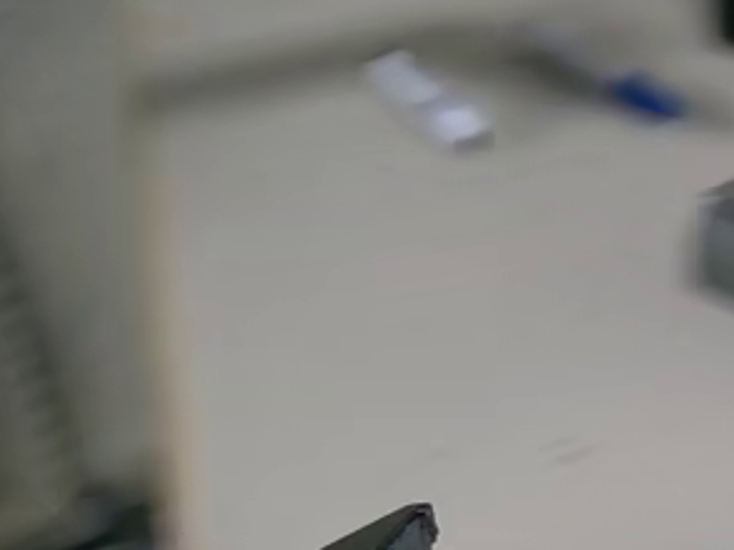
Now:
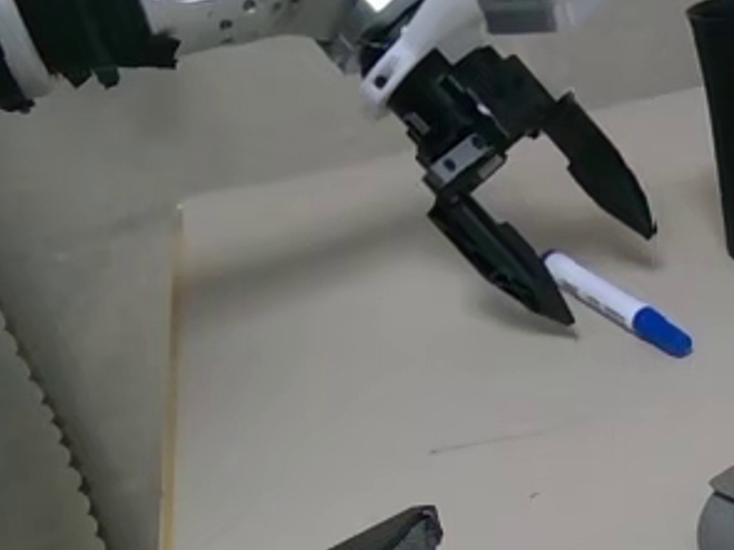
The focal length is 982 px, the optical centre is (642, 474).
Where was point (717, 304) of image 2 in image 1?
[707, 75]
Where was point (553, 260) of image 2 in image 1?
[536, 28]
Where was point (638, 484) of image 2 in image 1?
[631, 218]
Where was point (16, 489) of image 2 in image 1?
out of view
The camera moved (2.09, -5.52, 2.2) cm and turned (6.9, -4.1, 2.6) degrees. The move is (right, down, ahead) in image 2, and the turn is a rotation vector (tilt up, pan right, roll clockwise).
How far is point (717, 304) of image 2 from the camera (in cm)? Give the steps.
Match in image 1: (707, 75)
Lens distortion: small
With the camera's turn undone = (707, 75) rotated by (-6.9, 4.1, -2.6) degrees = (759, 201)
Parallax in y = 201 − 304 = -103 px
Pixels from centre = 201 − 474 = -273 px
Depth = (focal length × move down − pixels from centre × move ahead) ÷ parallax = (982 × (-5.52) − (-273) × 2.2) ÷ (-103) = (-5420.64 − (-600.6)) ÷ (-103) = -4820.04 ÷ (-103) = 46.8 cm
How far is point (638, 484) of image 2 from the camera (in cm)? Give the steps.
Match in image 1: (631, 218)
Lens distortion: small
With the camera's turn undone = (631, 218) rotated by (-6.9, 4.1, -2.6) degrees = (692, 340)
Parallax in y = 340 − 484 = -144 px
Pixels from centre = 340 − 474 = -134 px
Depth = (focal length × move down − pixels from centre × move ahead) ÷ parallax = (982 × (-5.52) − (-134) × 2.2) ÷ (-144) = (-5420.64 − (-294.8)) ÷ (-144) = -5125.84 ÷ (-144) = 35.6 cm
